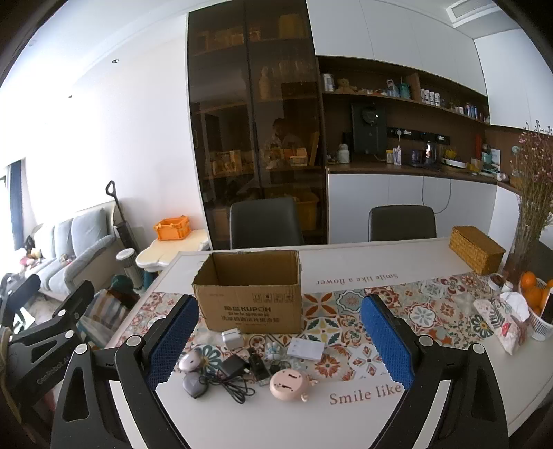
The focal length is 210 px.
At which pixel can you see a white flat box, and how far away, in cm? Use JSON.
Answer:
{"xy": [306, 348], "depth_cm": 41.0}

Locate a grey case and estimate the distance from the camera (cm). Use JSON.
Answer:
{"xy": [194, 385], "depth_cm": 31.7}

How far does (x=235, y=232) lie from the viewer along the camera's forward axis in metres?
1.161

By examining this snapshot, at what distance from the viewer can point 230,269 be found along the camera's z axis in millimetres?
563

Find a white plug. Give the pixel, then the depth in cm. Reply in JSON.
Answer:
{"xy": [232, 338], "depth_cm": 41.8}

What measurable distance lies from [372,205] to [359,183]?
0.166 meters

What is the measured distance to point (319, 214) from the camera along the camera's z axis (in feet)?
4.815

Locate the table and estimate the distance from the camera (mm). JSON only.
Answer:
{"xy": [346, 263], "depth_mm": 725}

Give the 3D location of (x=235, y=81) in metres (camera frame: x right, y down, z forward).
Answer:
(-0.275, -0.972, 1.045)

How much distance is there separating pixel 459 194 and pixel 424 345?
1.636 meters

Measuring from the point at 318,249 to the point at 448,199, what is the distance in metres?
1.097

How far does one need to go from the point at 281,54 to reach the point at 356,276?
4.411 ft

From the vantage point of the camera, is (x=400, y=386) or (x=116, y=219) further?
(x=116, y=219)

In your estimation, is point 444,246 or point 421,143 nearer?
point 444,246

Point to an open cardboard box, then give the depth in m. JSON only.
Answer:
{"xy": [251, 304], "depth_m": 0.424}

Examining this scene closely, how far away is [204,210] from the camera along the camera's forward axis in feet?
4.676

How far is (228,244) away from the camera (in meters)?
1.568

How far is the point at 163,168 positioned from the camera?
1637 millimetres

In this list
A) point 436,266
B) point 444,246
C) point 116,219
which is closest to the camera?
point 436,266

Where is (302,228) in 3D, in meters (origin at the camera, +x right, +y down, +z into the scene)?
(0.165, -0.068, 1.513)

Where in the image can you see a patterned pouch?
(501, 321)

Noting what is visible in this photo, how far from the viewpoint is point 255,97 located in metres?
1.105

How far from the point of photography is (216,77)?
102.9cm
